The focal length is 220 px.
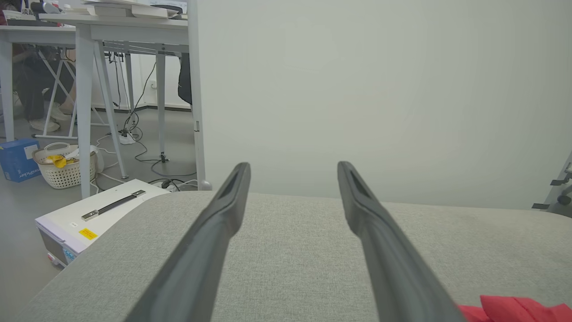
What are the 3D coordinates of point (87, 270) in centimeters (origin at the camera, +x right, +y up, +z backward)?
(-26.1, -14.5, -27.7)

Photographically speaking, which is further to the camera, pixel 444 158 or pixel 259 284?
pixel 444 158

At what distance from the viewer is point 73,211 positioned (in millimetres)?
636

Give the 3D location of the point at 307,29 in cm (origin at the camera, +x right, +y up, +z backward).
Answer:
(5.0, 30.6, -49.7)

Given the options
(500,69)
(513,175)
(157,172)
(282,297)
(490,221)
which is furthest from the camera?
(157,172)

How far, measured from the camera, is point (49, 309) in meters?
0.223

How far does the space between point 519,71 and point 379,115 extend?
0.362 m

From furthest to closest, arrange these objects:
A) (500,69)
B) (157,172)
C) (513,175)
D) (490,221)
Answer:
(157,172) → (513,175) → (500,69) → (490,221)

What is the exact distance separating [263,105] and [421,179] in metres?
0.495

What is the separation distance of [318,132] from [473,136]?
1.386ft

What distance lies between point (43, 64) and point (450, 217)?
2.380m

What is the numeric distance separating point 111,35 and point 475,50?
1091 millimetres

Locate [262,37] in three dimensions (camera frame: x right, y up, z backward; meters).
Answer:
(-0.056, 0.293, -0.505)

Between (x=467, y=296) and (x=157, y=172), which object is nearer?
(x=467, y=296)

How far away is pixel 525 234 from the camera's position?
0.395 meters

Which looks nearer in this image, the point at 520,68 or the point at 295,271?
the point at 295,271

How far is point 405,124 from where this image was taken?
1.882 feet

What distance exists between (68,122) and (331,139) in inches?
88.56

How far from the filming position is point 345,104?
557 millimetres

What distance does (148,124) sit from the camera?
2133mm

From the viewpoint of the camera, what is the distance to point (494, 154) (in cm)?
59.8

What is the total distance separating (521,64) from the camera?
50.5cm

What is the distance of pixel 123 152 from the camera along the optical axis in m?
1.475
